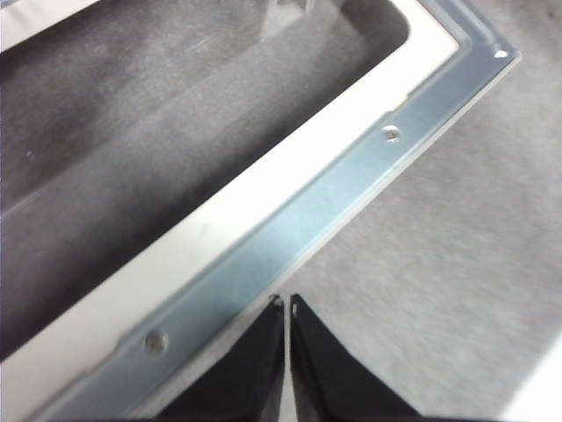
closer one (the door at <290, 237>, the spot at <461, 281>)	door at <290, 237>
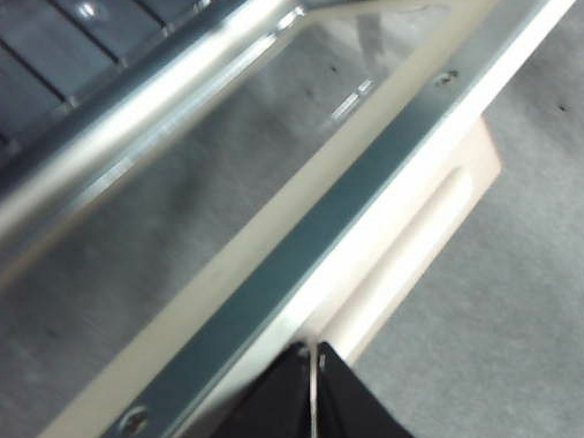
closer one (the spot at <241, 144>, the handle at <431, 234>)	handle at <431, 234>
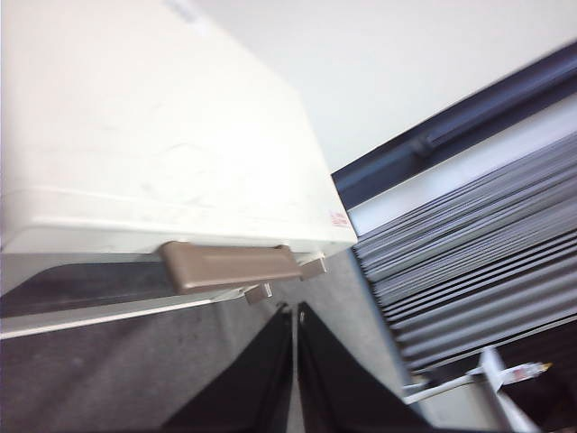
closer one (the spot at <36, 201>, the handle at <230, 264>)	spot at <36, 201>
